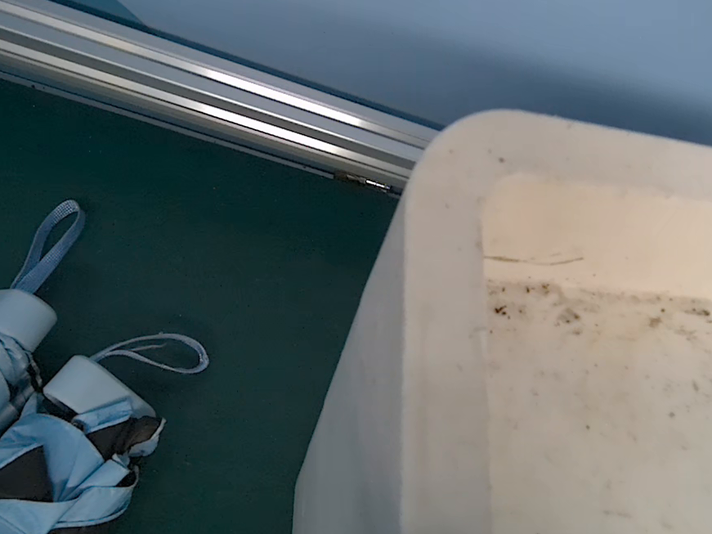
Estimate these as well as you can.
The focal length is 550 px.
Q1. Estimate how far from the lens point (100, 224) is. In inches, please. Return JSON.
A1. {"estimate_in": 15.1}

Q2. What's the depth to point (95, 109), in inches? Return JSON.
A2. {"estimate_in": 16.6}

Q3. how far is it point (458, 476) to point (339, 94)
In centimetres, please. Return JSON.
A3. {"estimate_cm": 34.9}

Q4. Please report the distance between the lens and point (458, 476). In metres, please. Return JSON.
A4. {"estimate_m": 0.083}

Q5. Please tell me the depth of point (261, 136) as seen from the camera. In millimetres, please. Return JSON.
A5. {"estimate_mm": 381}

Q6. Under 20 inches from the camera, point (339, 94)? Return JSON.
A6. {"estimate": true}

